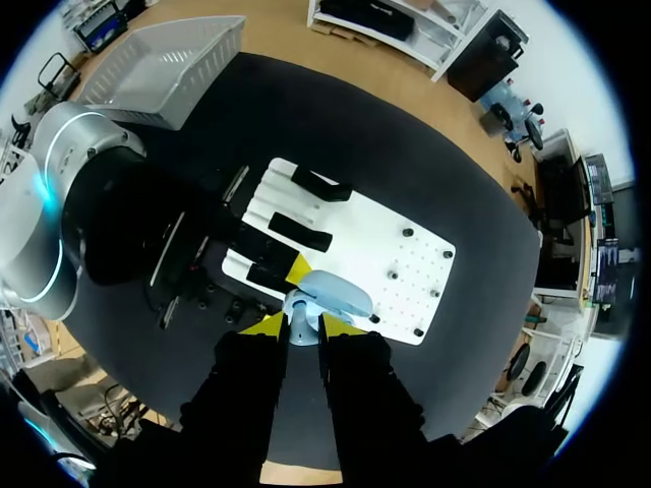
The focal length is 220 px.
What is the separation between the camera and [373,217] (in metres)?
0.268

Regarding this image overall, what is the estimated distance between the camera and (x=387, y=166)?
28.0cm

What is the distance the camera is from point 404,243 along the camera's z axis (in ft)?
0.888

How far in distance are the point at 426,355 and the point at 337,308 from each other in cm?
25.8

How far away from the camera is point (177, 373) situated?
0.222 meters

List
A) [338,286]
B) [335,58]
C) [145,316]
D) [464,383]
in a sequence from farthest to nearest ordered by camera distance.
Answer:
[335,58] → [464,383] → [145,316] → [338,286]

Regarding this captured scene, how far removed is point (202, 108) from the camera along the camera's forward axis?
0.257 m

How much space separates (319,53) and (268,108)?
1.412m

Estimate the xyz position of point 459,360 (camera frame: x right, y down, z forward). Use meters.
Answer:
(0.268, 0.224, 0.276)

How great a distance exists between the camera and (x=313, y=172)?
264mm

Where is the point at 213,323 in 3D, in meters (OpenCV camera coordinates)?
(-0.126, 0.110, 0.238)

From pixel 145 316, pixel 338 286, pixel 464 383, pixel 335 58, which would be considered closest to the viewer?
pixel 338 286

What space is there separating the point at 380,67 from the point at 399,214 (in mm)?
1554

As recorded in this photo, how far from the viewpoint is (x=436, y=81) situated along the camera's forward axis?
1212 millimetres

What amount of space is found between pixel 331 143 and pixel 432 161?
6.66 inches

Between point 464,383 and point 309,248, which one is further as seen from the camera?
point 464,383

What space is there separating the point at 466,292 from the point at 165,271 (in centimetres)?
39.7

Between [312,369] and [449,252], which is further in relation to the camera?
[449,252]

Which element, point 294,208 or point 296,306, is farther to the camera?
point 294,208

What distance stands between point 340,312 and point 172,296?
11.6cm

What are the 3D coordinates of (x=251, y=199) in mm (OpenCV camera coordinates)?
(-73, -46, 251)

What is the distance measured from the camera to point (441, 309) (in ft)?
0.905

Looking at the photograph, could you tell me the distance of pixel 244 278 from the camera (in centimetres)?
24.5
